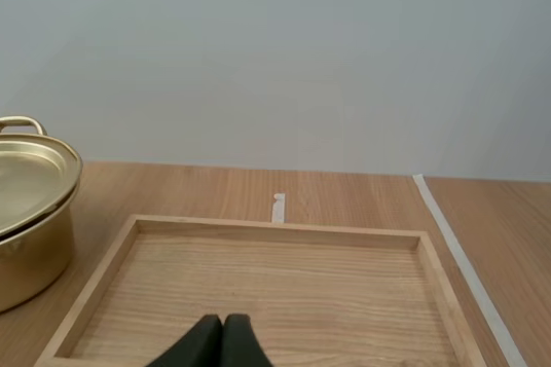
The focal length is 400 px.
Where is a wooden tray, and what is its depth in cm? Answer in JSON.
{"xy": [278, 284], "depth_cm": 30.7}
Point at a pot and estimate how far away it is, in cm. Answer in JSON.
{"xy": [0, 237], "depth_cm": 24.6}
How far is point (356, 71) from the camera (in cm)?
41.3
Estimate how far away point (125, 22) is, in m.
0.397
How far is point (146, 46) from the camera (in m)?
0.410
